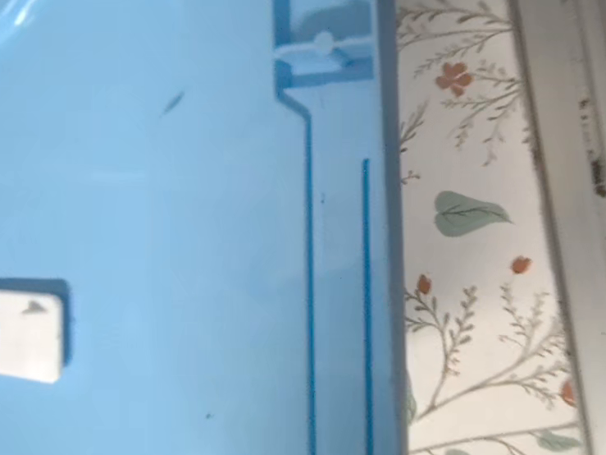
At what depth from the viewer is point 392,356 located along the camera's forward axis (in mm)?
89

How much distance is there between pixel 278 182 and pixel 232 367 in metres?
0.036

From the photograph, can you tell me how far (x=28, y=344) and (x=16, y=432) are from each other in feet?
0.064

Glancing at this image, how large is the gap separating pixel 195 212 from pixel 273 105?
27 millimetres

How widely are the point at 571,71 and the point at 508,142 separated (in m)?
0.048

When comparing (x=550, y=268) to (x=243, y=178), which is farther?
(x=550, y=268)

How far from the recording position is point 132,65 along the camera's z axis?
129mm

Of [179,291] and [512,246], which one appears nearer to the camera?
[179,291]

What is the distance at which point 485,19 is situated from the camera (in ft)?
0.727

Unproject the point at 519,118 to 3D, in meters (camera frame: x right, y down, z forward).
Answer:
(0.092, -0.044, 0.221)

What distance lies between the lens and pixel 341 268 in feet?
0.335

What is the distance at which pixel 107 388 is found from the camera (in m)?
0.132

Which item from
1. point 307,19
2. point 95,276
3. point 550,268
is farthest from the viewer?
point 550,268

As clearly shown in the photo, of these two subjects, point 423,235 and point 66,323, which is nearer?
point 66,323

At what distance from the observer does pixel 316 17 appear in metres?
0.105

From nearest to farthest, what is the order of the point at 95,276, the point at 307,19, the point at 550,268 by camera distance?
the point at 307,19 < the point at 95,276 < the point at 550,268

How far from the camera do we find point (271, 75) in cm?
11.0

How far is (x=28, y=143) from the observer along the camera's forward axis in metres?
0.143

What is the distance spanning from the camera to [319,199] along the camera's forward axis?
104 millimetres

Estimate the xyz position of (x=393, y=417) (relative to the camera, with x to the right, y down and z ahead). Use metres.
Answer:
(0.015, 0.028, 0.089)

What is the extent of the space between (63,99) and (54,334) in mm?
50

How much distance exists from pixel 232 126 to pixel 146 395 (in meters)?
0.057

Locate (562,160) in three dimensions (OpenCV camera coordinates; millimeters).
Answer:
(115, -28, 227)
